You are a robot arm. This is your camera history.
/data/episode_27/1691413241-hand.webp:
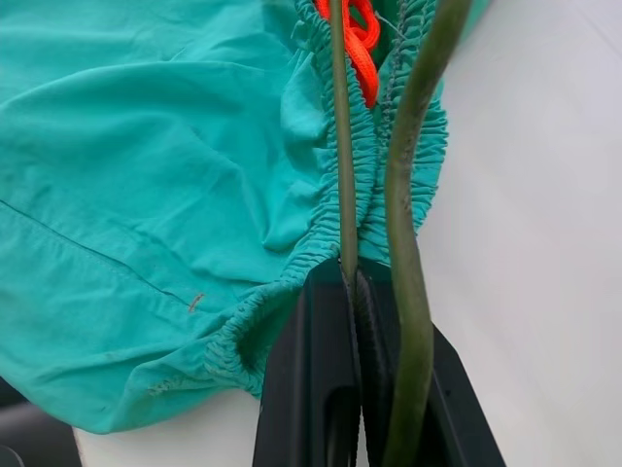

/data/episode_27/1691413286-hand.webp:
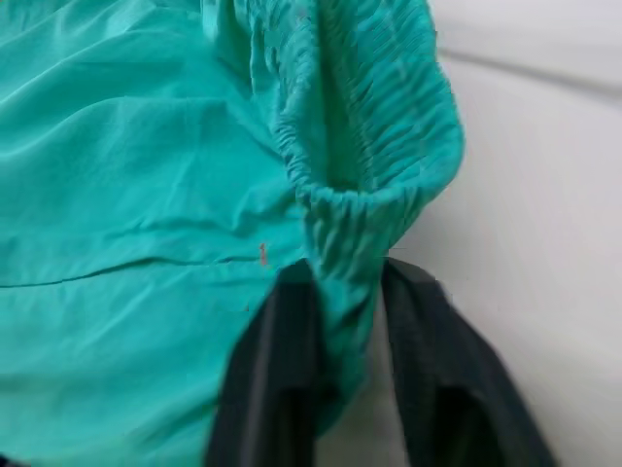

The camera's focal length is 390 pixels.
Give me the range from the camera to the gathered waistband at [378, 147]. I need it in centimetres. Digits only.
9.0
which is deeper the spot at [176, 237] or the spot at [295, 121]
spot at [176, 237]
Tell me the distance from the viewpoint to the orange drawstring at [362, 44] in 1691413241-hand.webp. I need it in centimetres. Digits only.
11.0
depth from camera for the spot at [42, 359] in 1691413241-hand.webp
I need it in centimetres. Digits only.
12.0
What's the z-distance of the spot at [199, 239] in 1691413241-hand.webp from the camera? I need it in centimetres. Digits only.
12.7
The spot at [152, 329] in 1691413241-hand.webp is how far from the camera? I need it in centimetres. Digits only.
11.7
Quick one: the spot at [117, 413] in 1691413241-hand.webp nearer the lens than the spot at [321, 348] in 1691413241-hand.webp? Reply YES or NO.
NO
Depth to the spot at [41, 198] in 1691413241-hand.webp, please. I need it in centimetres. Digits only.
13.6
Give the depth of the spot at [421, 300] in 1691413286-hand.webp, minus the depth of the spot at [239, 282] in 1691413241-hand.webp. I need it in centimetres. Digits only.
-5.0
